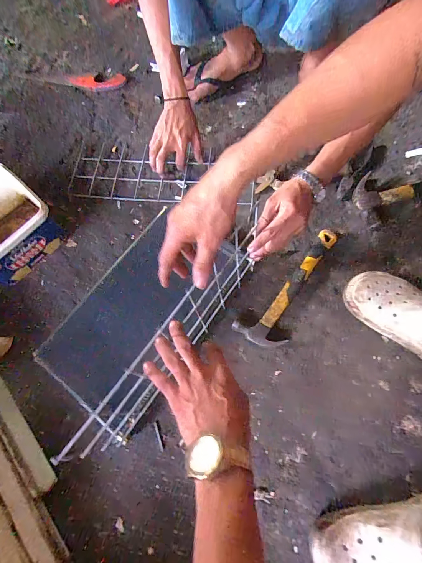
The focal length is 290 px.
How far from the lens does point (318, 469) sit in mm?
493

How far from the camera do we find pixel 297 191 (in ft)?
1.670

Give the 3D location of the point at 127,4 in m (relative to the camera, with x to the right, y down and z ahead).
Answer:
(-0.228, -0.755, 0.771)

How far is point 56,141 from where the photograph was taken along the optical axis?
0.709m

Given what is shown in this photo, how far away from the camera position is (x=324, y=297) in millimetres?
580

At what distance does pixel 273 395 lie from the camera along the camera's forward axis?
538 millimetres

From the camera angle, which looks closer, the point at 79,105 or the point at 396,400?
the point at 396,400

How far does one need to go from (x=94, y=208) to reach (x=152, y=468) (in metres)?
0.543

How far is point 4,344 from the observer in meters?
0.578

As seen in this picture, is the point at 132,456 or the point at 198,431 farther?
the point at 132,456

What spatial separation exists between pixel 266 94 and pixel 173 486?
0.913 m

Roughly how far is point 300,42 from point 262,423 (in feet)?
2.015

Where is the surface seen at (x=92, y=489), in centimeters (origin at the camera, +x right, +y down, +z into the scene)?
(-19.7, 34.4, 49.7)

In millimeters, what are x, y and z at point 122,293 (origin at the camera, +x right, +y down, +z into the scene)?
(-179, 23, 590)

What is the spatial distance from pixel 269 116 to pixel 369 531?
55.3cm

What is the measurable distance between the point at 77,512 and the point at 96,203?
0.587 m

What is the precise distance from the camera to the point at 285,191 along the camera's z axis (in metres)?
0.509

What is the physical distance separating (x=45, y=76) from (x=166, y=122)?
401 mm

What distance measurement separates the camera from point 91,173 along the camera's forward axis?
0.699 m

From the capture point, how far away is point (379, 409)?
51.4 centimetres

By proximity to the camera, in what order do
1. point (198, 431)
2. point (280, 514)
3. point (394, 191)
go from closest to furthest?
point (198, 431) < point (280, 514) < point (394, 191)

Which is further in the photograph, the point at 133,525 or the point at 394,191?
the point at 394,191

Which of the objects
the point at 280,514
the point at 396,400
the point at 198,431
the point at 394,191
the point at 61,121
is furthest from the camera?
the point at 61,121
